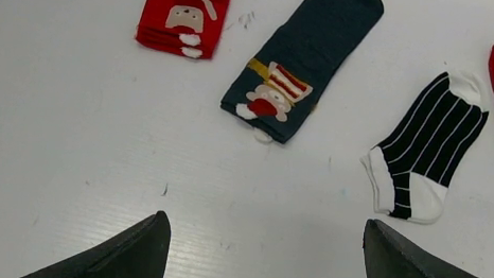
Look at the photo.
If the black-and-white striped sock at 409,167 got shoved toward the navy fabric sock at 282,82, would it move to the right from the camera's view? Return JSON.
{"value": "no"}
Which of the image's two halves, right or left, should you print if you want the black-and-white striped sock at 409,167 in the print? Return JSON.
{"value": "right"}
